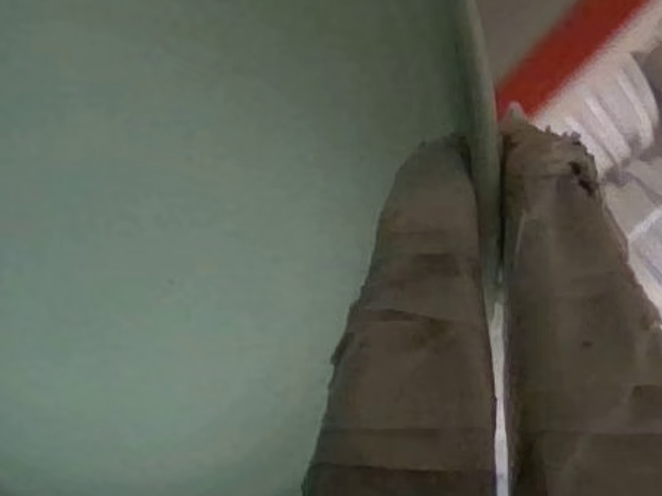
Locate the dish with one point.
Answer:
[25,160]

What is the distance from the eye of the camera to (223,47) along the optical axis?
0.175 metres

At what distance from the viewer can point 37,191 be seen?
0.670 feet

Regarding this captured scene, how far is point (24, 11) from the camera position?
194mm

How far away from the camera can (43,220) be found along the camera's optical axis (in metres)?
0.205

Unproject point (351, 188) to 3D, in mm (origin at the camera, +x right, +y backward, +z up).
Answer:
(4, -167, 11)

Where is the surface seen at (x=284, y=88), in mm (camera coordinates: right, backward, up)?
(-8, -170, 28)

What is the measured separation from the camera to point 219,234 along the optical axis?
187 millimetres

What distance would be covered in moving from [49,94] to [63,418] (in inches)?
2.67

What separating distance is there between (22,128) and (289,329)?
7.2 cm

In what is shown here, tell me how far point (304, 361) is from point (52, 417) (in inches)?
2.48

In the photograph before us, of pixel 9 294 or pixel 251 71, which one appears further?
pixel 9 294

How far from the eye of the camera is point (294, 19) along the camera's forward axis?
163 mm

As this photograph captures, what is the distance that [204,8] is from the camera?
0.174 meters

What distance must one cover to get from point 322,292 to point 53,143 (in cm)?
6.7

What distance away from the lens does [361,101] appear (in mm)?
159
